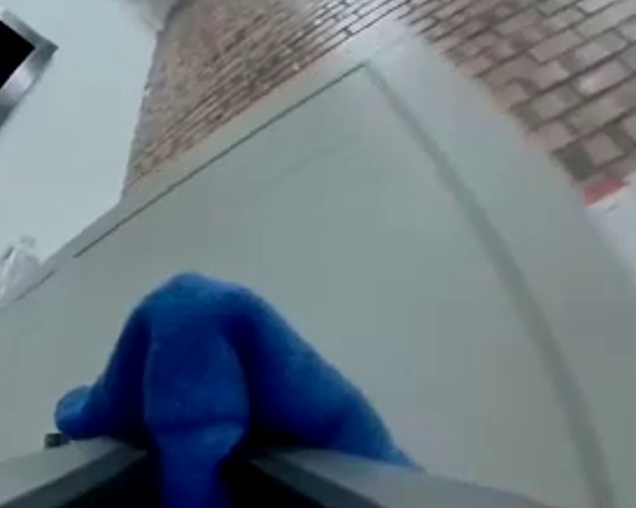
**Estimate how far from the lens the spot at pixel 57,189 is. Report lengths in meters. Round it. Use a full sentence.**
The spot at pixel 57,189 is at a depth of 0.95 meters.

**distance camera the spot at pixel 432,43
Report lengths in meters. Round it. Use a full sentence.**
The spot at pixel 432,43 has a depth from the camera of 0.80 meters.

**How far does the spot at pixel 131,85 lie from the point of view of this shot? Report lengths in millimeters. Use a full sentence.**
The spot at pixel 131,85 sits 1690 millimeters from the camera.

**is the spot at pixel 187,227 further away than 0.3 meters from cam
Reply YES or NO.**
NO.

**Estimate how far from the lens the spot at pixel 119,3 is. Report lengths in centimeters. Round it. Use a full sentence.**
From where the picture was taken, the spot at pixel 119,3 is about 202 centimeters away.

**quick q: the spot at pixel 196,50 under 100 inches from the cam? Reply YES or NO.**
YES.

